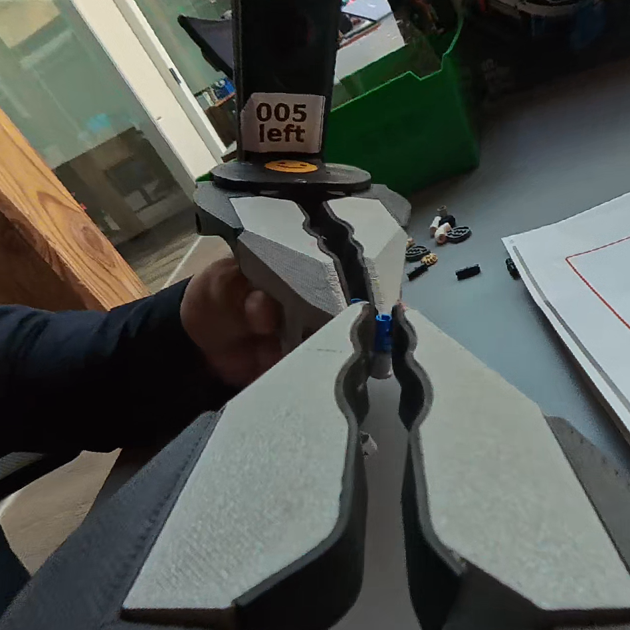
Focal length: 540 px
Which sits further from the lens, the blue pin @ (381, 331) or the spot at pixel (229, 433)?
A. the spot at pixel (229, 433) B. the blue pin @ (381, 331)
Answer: B
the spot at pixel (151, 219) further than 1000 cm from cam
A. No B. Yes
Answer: A
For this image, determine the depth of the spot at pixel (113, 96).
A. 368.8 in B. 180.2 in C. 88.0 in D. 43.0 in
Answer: B
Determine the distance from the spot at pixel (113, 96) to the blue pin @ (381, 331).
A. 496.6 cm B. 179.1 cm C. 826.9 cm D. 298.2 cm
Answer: A
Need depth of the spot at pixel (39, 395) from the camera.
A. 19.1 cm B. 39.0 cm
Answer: B
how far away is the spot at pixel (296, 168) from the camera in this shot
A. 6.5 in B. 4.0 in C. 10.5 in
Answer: C
